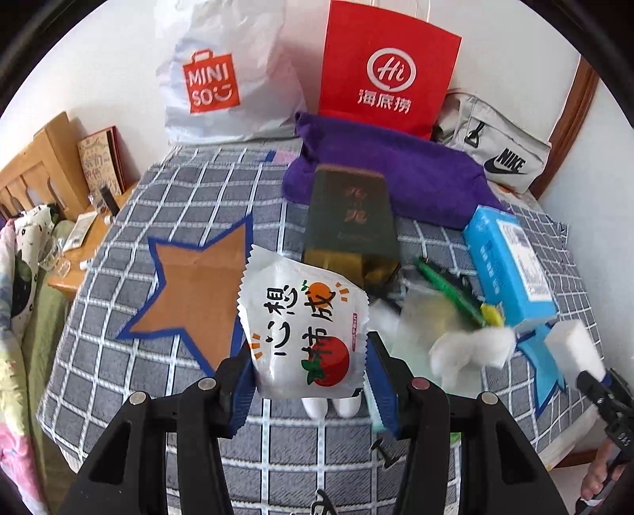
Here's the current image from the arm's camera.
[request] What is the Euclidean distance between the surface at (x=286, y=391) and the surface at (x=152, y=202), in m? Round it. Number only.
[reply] 0.31
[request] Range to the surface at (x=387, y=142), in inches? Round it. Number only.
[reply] 15
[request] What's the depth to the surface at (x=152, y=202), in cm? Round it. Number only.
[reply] 27
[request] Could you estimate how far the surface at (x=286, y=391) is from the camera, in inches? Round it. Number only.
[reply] 4
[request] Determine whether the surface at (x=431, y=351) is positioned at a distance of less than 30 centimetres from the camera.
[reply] Yep
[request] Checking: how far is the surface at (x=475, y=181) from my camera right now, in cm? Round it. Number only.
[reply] 36
